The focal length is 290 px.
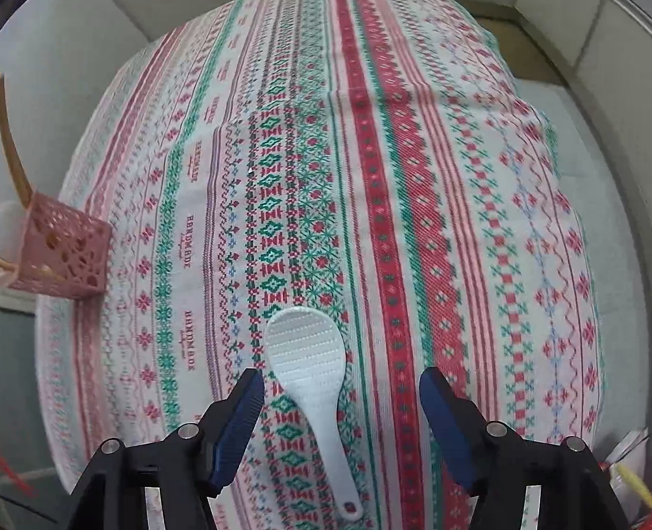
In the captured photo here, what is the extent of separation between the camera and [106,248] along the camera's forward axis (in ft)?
0.730

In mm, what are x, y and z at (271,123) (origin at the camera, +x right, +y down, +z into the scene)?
(-42, -110, 203)

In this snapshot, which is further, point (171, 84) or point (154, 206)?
point (171, 84)

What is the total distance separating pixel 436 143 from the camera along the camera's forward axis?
17.1 centimetres

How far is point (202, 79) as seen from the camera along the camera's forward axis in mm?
266

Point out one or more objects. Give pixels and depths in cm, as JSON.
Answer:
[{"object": "cloth", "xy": [389, 202], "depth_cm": 17.0}, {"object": "white rice paddle", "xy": [306, 356], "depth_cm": 15.3}]

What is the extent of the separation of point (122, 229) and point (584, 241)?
0.372 m

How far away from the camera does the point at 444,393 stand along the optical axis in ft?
0.299

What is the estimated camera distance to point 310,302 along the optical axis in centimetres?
16.6

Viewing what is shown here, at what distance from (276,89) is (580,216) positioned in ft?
0.856

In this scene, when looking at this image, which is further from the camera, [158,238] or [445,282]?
[158,238]

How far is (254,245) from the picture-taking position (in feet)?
0.601

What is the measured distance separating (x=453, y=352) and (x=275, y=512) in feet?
0.511

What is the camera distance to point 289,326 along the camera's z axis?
0.158m

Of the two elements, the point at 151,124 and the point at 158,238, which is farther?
the point at 151,124

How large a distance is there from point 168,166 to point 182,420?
0.210 meters

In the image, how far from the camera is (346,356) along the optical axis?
0.506 ft

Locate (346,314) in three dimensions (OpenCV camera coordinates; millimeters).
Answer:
(11, 27, 160)
